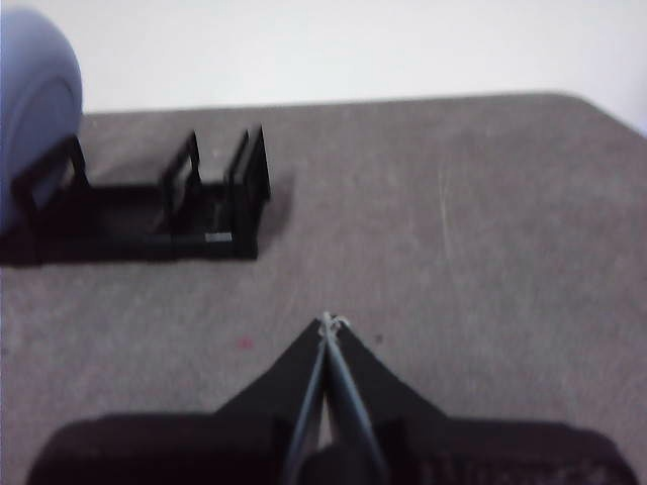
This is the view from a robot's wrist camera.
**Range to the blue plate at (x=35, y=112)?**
around 0.358 metres

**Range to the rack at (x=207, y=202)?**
around 0.454 metres

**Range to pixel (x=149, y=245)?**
around 0.381 metres

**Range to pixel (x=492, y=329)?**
around 0.307 metres

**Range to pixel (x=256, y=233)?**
around 0.418 metres

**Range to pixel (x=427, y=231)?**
around 0.411 metres

